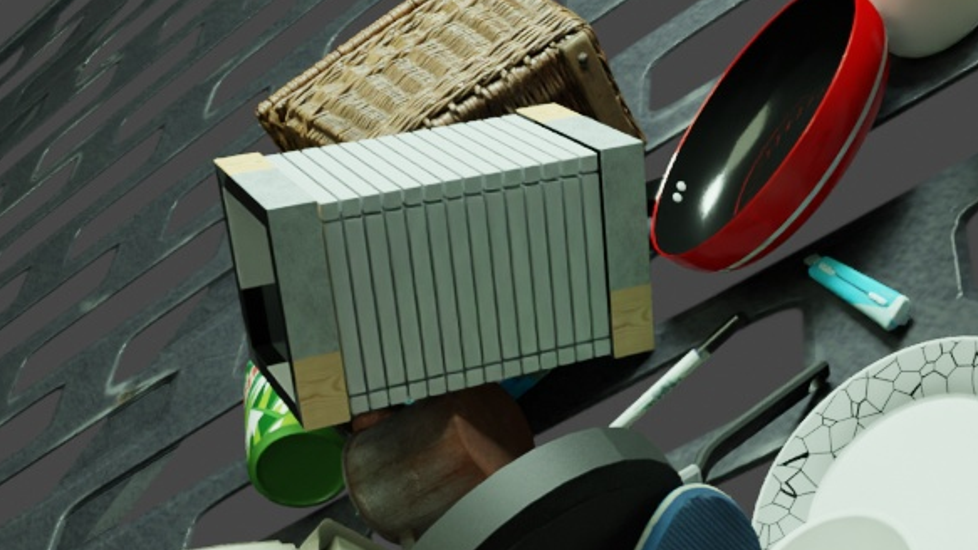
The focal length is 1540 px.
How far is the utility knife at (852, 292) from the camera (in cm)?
93.8
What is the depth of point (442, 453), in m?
1.142
